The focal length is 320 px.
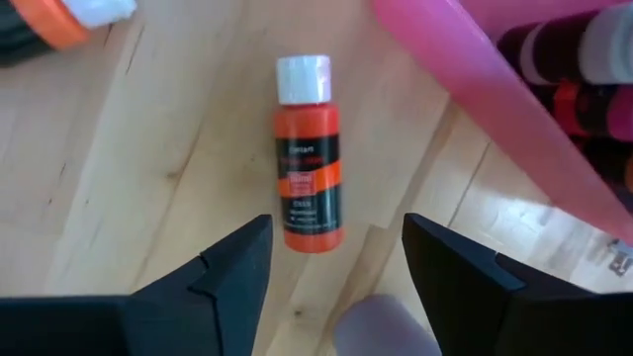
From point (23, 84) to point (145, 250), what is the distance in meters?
0.098

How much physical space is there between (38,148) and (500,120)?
24.1cm

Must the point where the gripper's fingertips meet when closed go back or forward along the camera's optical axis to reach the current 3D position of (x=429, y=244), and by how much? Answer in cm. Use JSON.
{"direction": "back", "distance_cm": 2.3}

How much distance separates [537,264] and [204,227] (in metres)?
0.261

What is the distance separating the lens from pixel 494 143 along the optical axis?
22.0 centimetres

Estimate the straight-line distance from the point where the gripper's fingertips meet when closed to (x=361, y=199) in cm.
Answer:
9.8

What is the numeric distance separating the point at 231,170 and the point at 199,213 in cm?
3.0

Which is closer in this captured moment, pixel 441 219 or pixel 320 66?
pixel 320 66

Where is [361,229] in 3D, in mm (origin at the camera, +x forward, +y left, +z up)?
(210, -31, -35)

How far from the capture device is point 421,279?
92mm

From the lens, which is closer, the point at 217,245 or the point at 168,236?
the point at 217,245

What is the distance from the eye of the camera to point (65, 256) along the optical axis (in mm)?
169

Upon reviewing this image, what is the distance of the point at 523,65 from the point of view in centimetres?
17.2

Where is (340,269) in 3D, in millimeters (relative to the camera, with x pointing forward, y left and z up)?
(213, -17, -62)

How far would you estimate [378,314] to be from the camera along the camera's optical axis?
207 millimetres

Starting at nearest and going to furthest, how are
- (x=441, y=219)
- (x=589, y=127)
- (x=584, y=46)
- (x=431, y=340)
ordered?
(x=584, y=46), (x=589, y=127), (x=431, y=340), (x=441, y=219)

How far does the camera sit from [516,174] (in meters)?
0.232

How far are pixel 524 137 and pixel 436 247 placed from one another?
136 mm

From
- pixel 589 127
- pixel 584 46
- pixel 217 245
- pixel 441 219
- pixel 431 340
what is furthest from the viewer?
pixel 441 219

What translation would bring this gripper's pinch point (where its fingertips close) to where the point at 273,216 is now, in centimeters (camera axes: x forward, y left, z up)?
(8.3, 3.5, -0.5)

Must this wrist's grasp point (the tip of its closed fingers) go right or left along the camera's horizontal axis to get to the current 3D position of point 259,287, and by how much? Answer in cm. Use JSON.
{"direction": "left", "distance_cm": 2.5}

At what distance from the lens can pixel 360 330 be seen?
200 millimetres

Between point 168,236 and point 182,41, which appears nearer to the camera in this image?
point 182,41

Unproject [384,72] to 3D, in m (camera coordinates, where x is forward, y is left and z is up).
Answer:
(0.188, -0.041, 0.061)

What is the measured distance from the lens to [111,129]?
0.160 metres

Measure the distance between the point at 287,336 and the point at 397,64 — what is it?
0.617 ft

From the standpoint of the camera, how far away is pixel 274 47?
170mm
